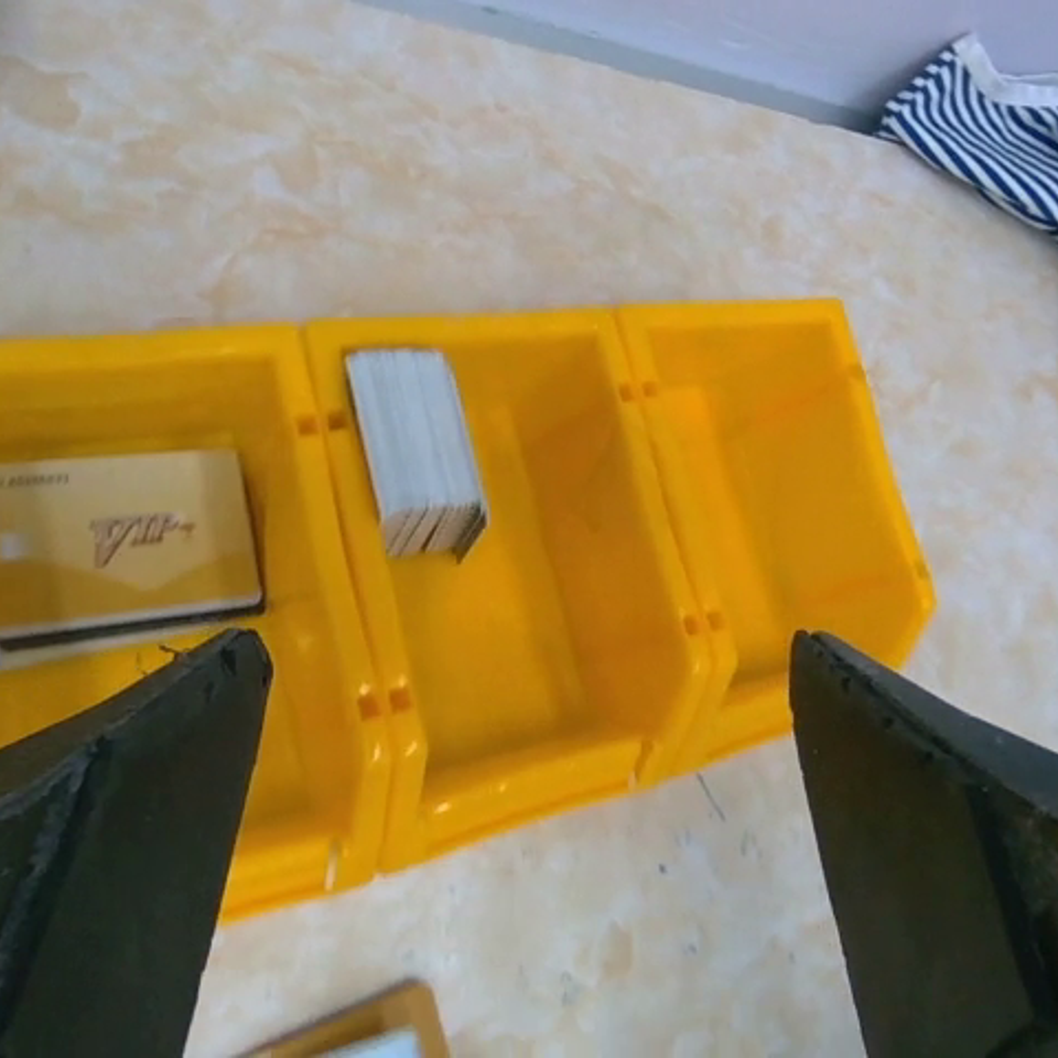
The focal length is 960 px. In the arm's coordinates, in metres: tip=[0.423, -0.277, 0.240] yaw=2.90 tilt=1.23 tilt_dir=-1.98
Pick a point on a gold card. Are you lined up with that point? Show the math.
Gold card: pixel (109, 534)
Going straight down, the gripper lands at: (258, 762)
Offset right in the picture ≈ -0.059 m
Offset up in the picture ≈ 0.070 m
Picture right, in the arm's axes = (cos(yaw), sin(yaw)) = (cos(2.90), sin(2.90)) = (-0.971, 0.239)
Picture up, in the arm's axes = (-sin(yaw), cos(yaw)) = (-0.239, -0.971)
Move = offset right × picture right + offset up × picture up = -0.059 × (-0.971, 0.239) + 0.070 × (-0.239, -0.971) = (0.041, -0.082) m
New position = tip + move = (0.423, -0.277) + (0.041, -0.082) = (0.464, -0.359) m
Length of the move = √(0.041² + (-0.082)²) = 0.092 m
Lined up (within 0.02 m)? 0.092 ≥ 0.02, so no
